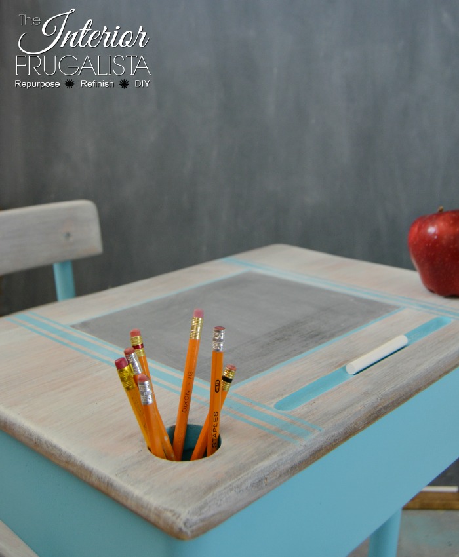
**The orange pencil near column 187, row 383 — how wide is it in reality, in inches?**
It measures about 0.3in.

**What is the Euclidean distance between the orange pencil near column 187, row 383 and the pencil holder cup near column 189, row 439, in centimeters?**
It comes to 4.5cm.

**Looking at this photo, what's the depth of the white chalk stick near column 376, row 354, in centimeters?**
I'd estimate 89.1cm.

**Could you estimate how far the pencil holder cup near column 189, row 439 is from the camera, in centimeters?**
The camera is 79.0cm from the pencil holder cup near column 189, row 439.

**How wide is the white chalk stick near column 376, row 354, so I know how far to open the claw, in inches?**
0.4in wide.

